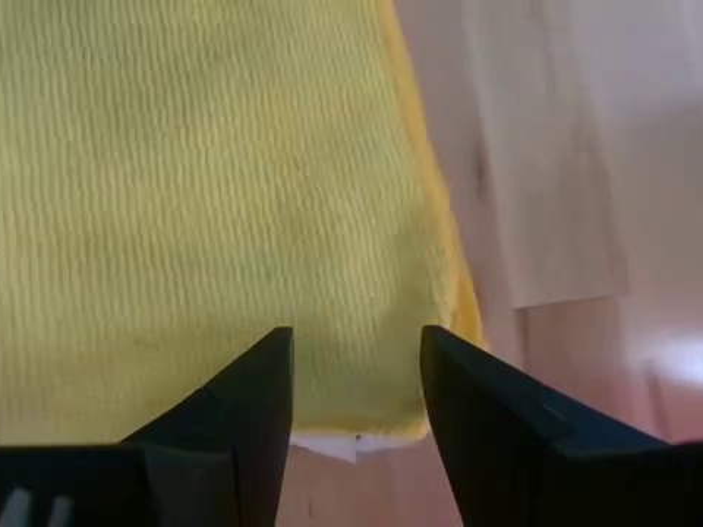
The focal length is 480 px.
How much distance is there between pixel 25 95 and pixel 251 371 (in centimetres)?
9.7

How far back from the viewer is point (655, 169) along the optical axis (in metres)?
0.172

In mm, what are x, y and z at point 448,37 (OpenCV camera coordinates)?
(31, -72, 156)

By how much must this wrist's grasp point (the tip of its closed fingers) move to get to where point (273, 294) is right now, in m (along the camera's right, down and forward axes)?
(-0.022, -0.011, 0.014)

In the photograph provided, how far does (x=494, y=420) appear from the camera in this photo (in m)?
0.074

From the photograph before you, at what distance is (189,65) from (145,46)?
0.041 ft

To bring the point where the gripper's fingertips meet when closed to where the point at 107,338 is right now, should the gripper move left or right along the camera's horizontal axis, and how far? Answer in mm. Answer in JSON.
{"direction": "left", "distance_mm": 61}

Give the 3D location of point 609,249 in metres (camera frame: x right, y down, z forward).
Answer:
(0.083, -0.004, 0.162)

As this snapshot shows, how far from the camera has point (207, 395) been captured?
7.1 centimetres

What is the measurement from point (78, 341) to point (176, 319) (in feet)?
0.076

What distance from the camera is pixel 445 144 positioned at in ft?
0.490

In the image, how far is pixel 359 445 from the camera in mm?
127

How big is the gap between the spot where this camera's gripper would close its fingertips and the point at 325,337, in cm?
1.7

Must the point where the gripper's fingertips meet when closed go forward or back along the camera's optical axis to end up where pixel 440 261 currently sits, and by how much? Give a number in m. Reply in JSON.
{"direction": "forward", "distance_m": 0.025}

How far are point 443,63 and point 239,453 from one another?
13.5cm

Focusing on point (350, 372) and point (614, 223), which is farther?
point (614, 223)

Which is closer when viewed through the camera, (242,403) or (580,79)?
(242,403)

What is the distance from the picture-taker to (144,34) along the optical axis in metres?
0.126

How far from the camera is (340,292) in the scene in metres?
0.127

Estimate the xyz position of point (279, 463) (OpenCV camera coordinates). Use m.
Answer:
(-0.013, 0.036, 0.085)

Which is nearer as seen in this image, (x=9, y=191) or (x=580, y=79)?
(x=9, y=191)

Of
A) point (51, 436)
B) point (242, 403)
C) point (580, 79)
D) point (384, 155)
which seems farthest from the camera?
point (580, 79)

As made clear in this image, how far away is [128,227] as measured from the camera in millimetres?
116

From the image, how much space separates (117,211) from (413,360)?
0.281 feet

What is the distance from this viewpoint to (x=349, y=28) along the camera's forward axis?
145 millimetres

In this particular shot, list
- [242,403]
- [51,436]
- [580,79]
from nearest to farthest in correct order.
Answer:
[242,403]
[51,436]
[580,79]

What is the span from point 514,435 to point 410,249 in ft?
0.237
